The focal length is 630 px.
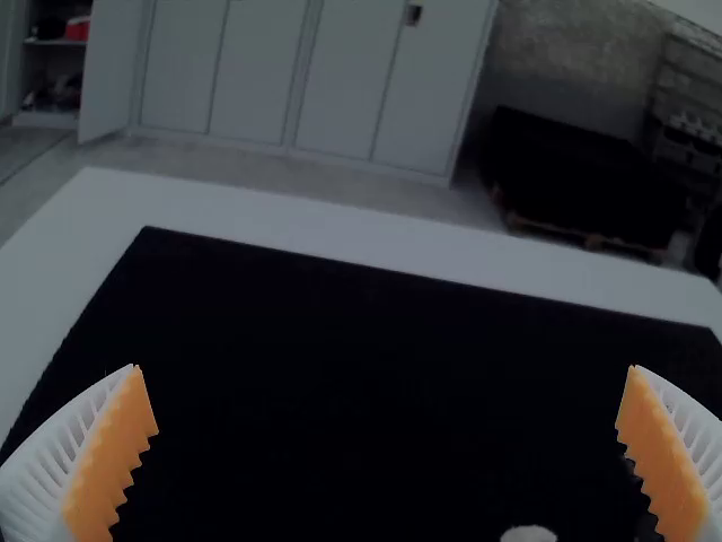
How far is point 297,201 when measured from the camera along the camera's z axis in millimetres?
1118

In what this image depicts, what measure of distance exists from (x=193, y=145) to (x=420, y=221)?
2.707 m

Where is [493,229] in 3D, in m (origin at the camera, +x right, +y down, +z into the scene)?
(0.526, -0.276, 3.245)

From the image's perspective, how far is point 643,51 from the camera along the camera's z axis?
12.194 ft

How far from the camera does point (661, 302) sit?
1.086 metres

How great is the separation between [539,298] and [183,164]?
8.772 ft

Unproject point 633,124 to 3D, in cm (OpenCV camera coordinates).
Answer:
(169.5, -111.3, 397.8)

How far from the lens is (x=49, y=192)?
2536 mm

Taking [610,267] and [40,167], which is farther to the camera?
[40,167]

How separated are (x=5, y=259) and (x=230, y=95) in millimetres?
2878

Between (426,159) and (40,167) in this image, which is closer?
(40,167)

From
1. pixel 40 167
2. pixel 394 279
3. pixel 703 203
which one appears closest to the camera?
pixel 394 279

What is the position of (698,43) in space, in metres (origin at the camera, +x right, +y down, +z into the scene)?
(2.204, -1.723, 3.650)

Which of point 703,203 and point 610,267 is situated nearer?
point 610,267

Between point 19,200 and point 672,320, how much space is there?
8.905 feet

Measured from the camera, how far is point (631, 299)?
106.2 cm

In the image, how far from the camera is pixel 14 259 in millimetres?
731

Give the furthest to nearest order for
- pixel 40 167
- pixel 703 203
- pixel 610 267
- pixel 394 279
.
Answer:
pixel 703 203 > pixel 40 167 > pixel 610 267 > pixel 394 279

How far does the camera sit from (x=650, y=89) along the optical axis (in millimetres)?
3849

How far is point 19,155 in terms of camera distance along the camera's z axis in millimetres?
2871

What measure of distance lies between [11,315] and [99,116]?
2.929 meters

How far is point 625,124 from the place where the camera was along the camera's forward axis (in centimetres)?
397.6

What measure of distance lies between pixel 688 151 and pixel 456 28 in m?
1.840
